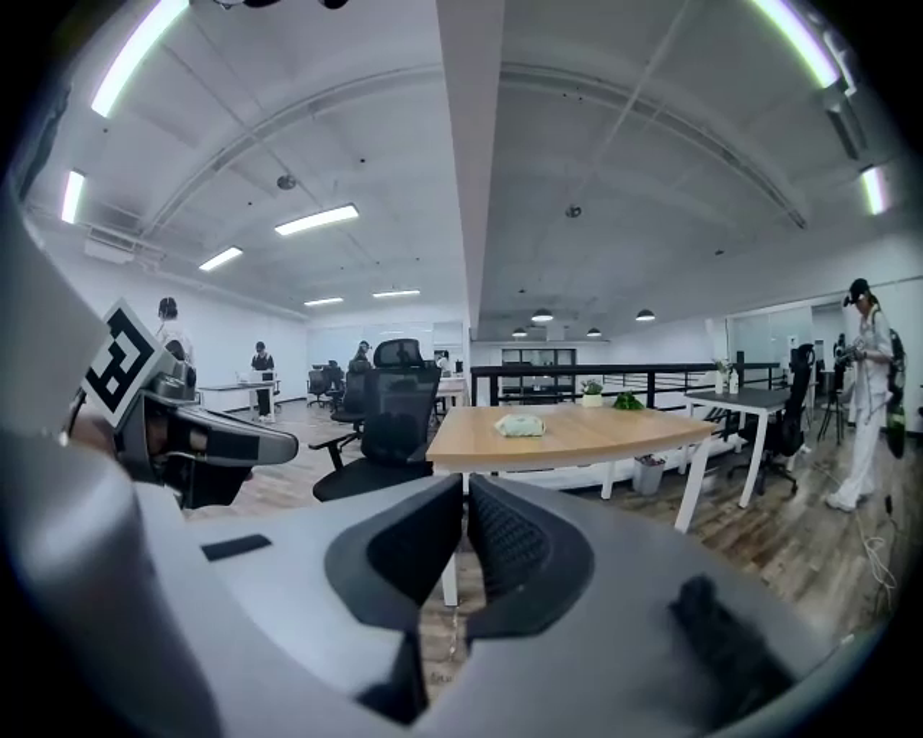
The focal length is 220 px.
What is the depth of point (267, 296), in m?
4.58
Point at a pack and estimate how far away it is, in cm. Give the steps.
Location: (519, 424)
Endpoints: (495, 425), (542, 425)
Apparent size = 542 - 495 = 47 px
True size ~ 17.6 cm
Distance from the camera = focal length * true size / apparent size = 220 * 17.6 / 47 = 82.4 cm
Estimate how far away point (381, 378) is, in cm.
135.2
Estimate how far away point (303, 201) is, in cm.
240.5
